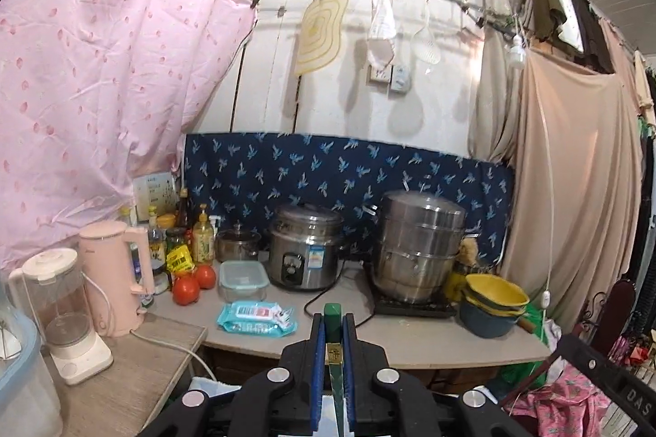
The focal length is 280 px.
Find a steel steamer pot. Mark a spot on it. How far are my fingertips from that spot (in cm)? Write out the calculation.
Where the fingertips would meet: pixel (332, 320), depth ~ 13.1 cm
Steel steamer pot: pixel (417, 249), depth ~ 77.7 cm
Forward = object depth - fingertip depth = 77.7 - 13.1 = 64.6 cm
Right of the fingertips ~ 24.1 cm
Down from the fingertips ~ -3.1 cm
Straight-line distance = sqrt(forward**2 + right**2 + down**2) = sqrt(64.6**2 + 24.1**2 + (-3.1)**2) = 69.0 cm
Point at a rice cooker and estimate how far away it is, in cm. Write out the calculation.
Position in the image: (303, 249)
Edge pixels: (269, 245), (338, 251)
Apparent span = sqrt((338 - 269)**2 + (251 - 245)**2) = 69 px
Actual span ~ 22.5 cm
Depth = focal length * actual span / apparent span = 280 * 22.5 / 69 = 91.3 cm
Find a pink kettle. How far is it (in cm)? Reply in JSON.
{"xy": [113, 271], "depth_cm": 45.2}
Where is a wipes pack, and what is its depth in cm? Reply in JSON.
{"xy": [257, 317], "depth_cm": 66.6}
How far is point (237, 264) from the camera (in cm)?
88.9
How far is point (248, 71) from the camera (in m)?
1.013
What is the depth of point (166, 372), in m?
0.435
